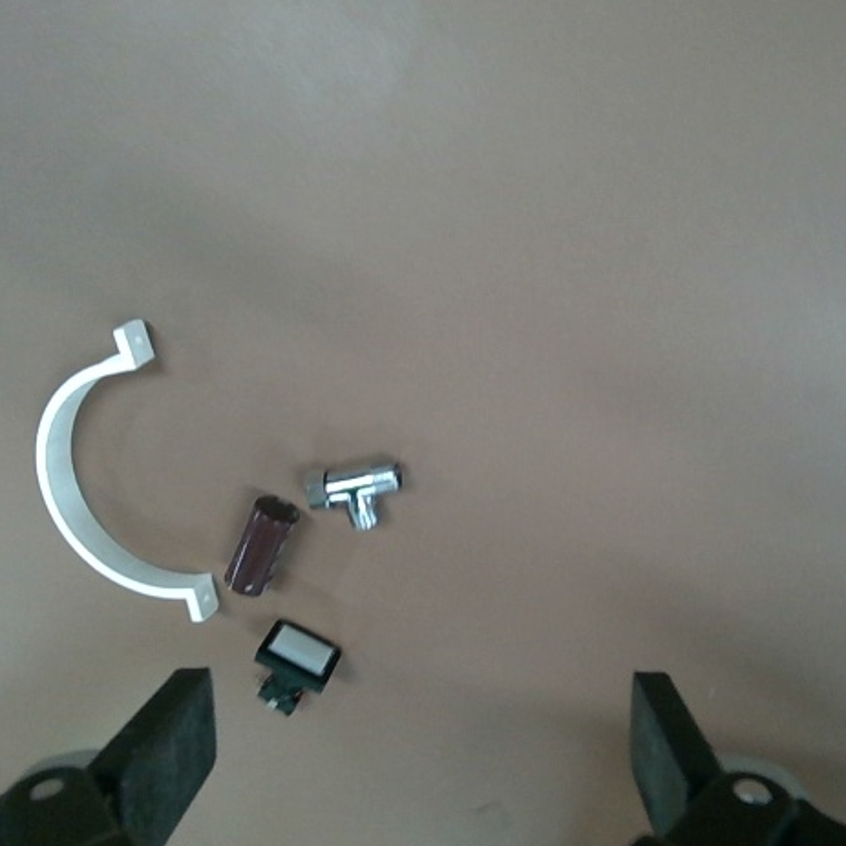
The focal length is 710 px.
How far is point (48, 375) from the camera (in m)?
0.461
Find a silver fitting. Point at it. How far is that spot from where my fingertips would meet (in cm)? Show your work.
Where the fingertips would meet: pixel (421, 710), depth ≈ 16.4 cm
Silver fitting: pixel (357, 488), depth ≈ 43.3 cm
Forward = object depth - fingertip depth = 43.3 - 16.4 = 26.9 cm
Right of the fingertips ≈ -5.6 cm
Down from the fingertips ≈ -3.4 cm
Distance = √(forward² + right² + down²) = √(26.9² + (-5.6)² + (-3.4)²) = 27.7 cm
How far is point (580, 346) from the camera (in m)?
0.411
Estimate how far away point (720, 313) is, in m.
0.395
